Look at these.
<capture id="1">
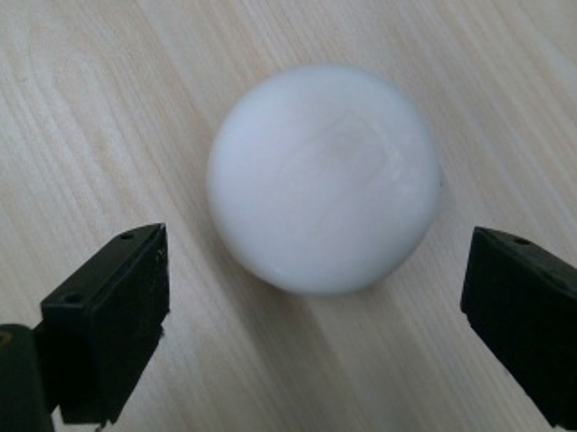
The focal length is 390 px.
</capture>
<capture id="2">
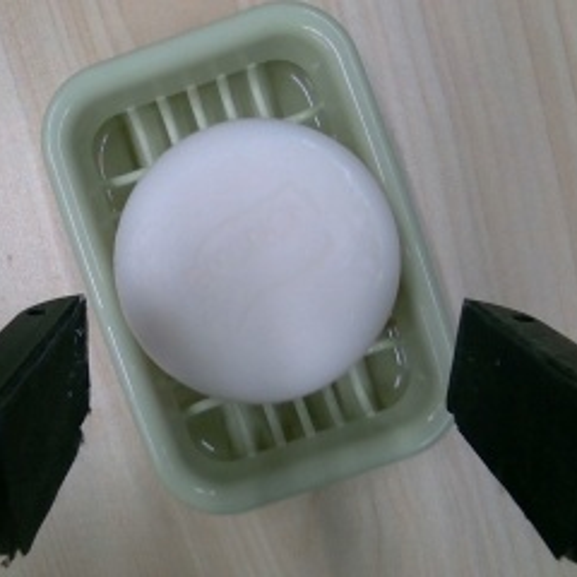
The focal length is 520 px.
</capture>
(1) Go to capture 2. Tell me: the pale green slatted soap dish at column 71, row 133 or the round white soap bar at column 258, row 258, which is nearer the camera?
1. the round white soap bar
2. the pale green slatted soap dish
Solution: 1
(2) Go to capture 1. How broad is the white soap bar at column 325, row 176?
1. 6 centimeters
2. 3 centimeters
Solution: 1
